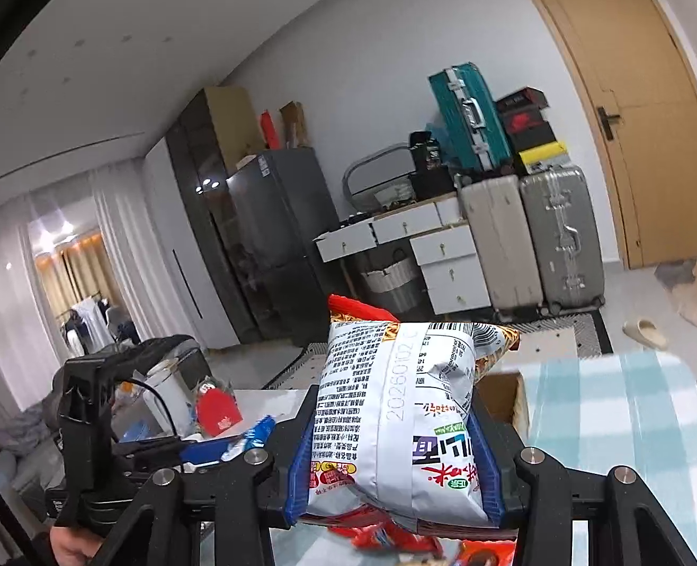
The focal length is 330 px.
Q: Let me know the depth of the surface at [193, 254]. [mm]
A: 2855
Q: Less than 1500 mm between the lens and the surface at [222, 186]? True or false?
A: False.
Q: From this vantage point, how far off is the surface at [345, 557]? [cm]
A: 26.1
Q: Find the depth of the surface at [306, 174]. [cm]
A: 226.0
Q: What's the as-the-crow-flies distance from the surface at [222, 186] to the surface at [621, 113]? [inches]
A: 113.0
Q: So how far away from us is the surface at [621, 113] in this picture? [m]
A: 1.254
